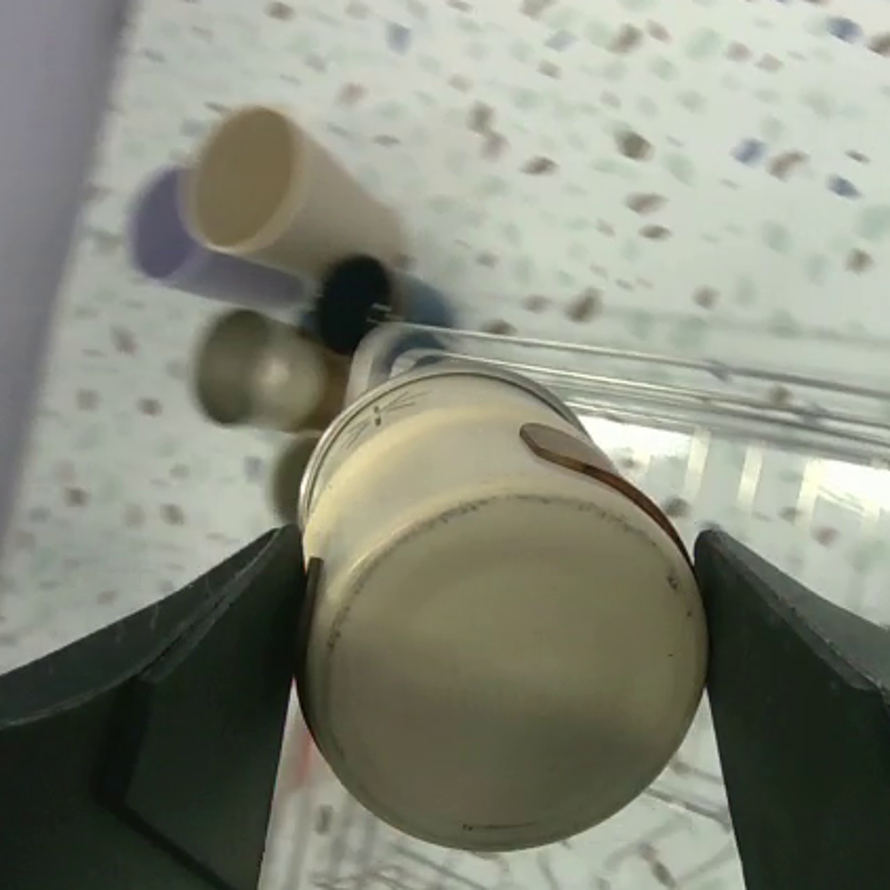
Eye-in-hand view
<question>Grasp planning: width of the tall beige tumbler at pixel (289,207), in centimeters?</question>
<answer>Maybe 10.2 centimeters.</answer>
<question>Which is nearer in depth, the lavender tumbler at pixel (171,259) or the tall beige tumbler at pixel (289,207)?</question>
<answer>The tall beige tumbler, I think.</answer>
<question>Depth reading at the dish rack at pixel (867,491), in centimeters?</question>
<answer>The dish rack at pixel (867,491) sits about 42.5 centimeters away.</answer>
